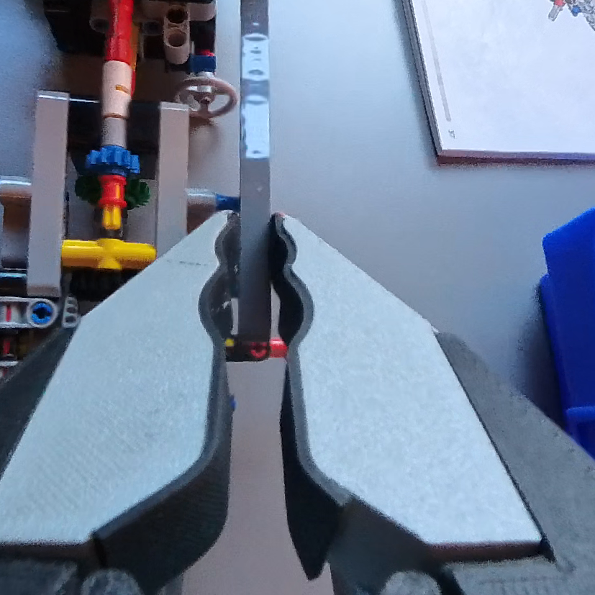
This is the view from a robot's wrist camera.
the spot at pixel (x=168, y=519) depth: 68 millimeters
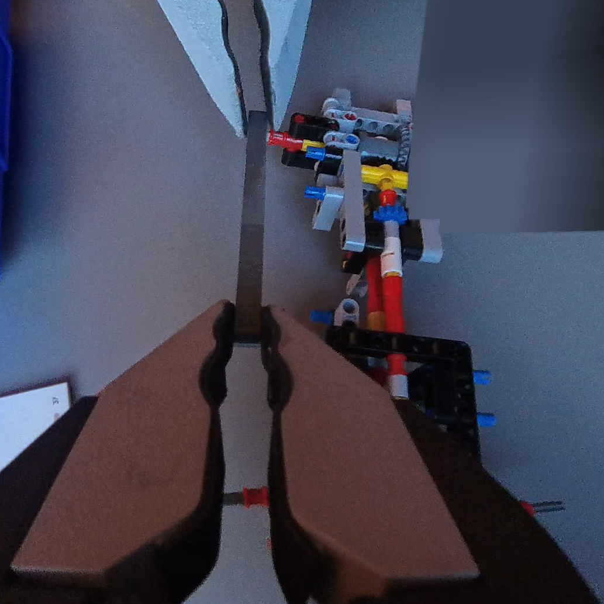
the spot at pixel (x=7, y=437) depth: 194 millimeters
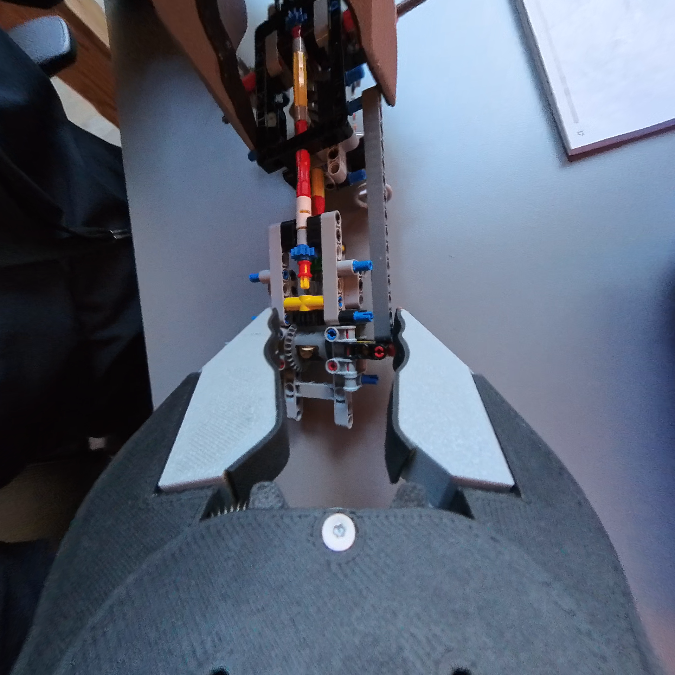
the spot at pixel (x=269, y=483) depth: 61 millimeters
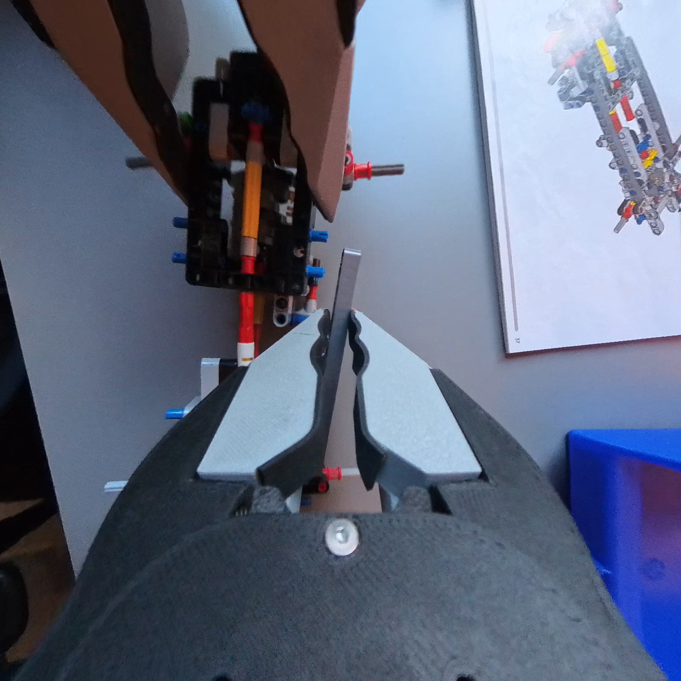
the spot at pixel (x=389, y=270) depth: 186 millimeters
